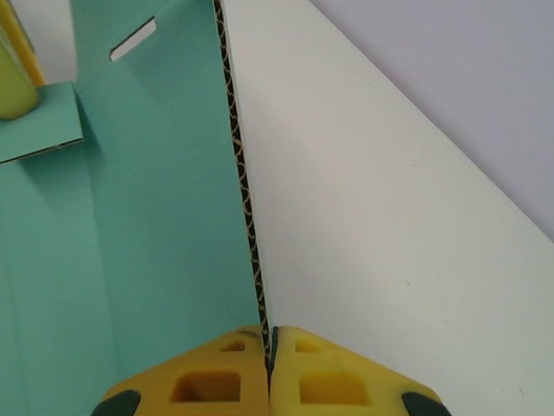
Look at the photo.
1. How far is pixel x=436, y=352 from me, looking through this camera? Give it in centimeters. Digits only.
32.8
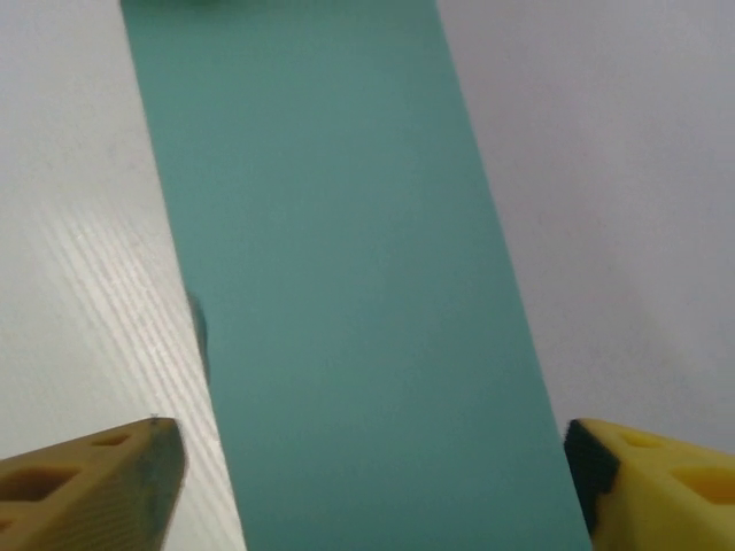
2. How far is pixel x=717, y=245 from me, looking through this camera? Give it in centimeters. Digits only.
15.8
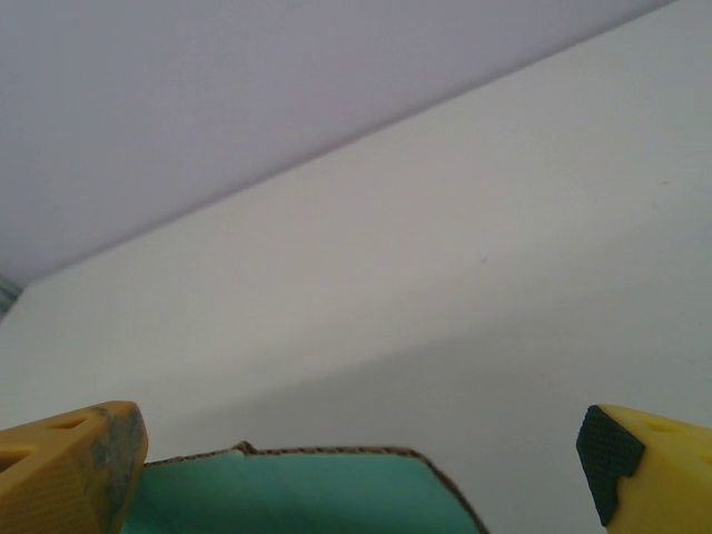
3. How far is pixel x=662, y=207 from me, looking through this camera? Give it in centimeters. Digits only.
27.3
